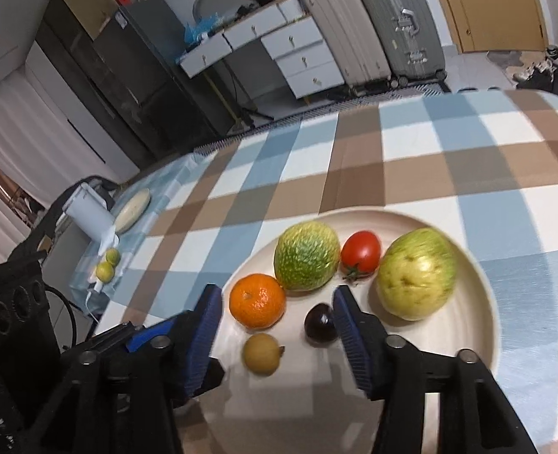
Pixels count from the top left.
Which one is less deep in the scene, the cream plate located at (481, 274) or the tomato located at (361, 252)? The cream plate, by the look of it.
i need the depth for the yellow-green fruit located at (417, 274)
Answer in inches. It's about 4.6in away.
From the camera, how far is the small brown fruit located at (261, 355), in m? The depth is 0.151m.
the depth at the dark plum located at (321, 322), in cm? The camera is 15.3cm from the dark plum located at (321, 322).
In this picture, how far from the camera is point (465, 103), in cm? Point (465, 103) sits about 24.7cm away.
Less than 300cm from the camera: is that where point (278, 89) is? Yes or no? yes
